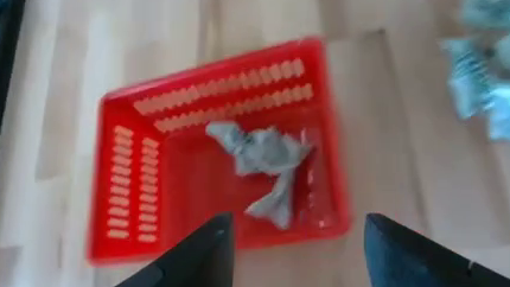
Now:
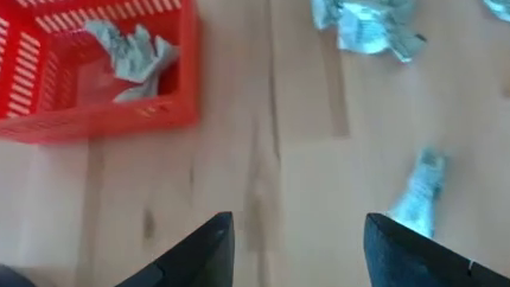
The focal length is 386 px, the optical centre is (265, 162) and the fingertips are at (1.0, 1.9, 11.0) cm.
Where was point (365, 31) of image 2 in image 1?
out of view
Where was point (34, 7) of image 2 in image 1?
[155, 114]
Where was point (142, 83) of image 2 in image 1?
[273, 190]
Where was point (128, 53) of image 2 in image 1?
[255, 156]
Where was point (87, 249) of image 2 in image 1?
out of view
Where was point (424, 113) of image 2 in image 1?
out of view
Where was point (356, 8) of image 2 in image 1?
[509, 93]
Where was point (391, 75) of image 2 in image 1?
out of view
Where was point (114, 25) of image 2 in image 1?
[237, 127]
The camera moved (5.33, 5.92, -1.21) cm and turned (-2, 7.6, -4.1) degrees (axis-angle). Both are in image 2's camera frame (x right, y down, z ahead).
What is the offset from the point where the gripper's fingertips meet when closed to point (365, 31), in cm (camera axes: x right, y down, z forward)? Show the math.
Same point in image 1: out of view, so can't triangulate
Depth by eye ≈ 23.9 cm
Right of the camera = (x − centre x) × depth / focal length = (365 − 265) × 23.9 / 386 = 6.2 cm
Down from the camera = (y − centre y) × depth / focal length = (31 − 162) × 23.9 / 386 = -8.1 cm
From the fingertips = (right, down, depth) − fingertips = (6.2, -8.1, 23.9) − (1.0, 1.9, 11.0) = (5.2, -10.0, 12.9) cm
Between the fingers? no
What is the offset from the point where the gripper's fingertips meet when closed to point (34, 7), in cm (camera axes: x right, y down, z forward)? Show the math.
Same point in image 1: (155, 114)
Lens distortion: small
Without the rotation = (155, 114) rotated by (2, -7.6, 4.1) degrees = (101, 88)
Shift in y = 88 − 7 = 81 px
Pixels from centre = 88 − 162 = -74 px
Depth = (focal length × move down − pixels from centre × move ahead) / shift = (386 × 5.92 − (-74) × (-1.21)) / 81 = (2285.12 − 89.54) / 81 = 2195.58 / 81 = 27.1 cm
Right of the camera ≈ -16.4 cm
Down from the camera ≈ -11.1 cm
From the fingertips = (right, down, depth) − fingertips = (-16.4, -11.1, 27.1) − (1.0, 1.9, 11.0) = (-17.4, -13.0, 16.1) cm
Between the fingers? no
